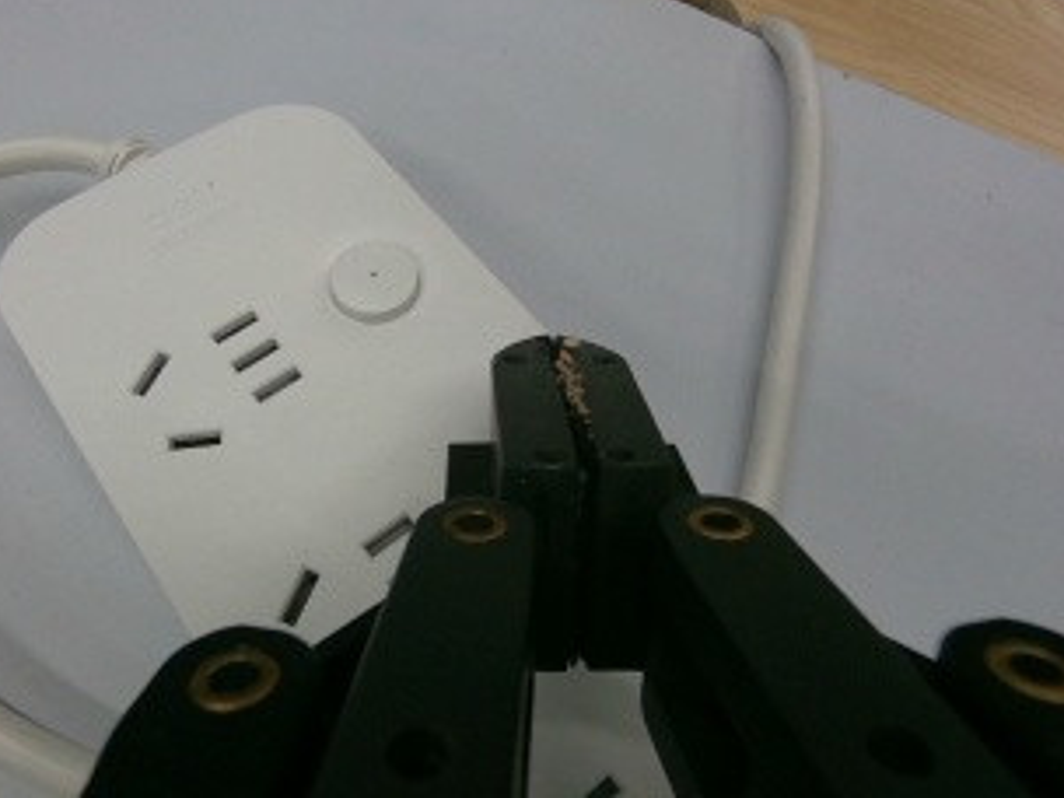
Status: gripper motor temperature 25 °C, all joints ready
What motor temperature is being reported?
The gripper motor temperature is reported as 25 °C.

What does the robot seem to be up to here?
The closed gripper is held over a power strip, perhaps to press its button or work with its sockets.

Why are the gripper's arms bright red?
They aren't red; they're black.

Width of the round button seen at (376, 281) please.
Approximately 1.5 cm.

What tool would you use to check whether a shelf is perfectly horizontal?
A spirit level

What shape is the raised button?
The raised button is round, like a short disc.

